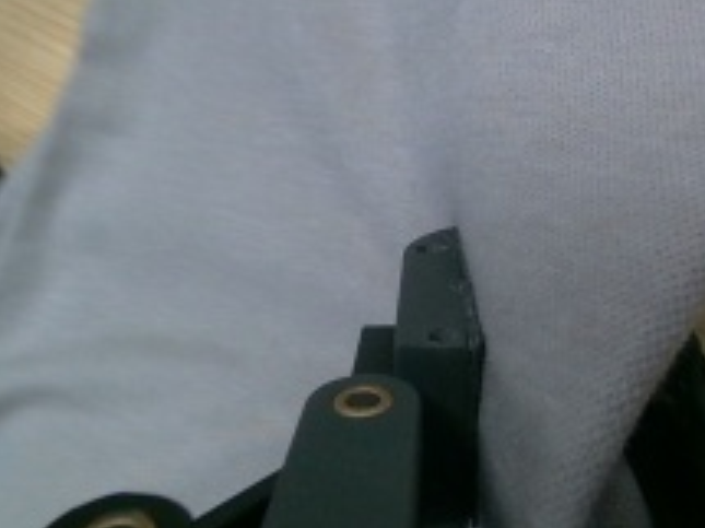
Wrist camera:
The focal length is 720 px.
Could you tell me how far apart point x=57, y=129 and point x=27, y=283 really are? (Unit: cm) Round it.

5

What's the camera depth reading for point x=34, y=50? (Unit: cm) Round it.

26

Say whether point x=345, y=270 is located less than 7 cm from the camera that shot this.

no

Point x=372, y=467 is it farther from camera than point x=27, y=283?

no

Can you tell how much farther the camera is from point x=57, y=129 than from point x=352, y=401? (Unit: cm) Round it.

15

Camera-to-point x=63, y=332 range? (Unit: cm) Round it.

21

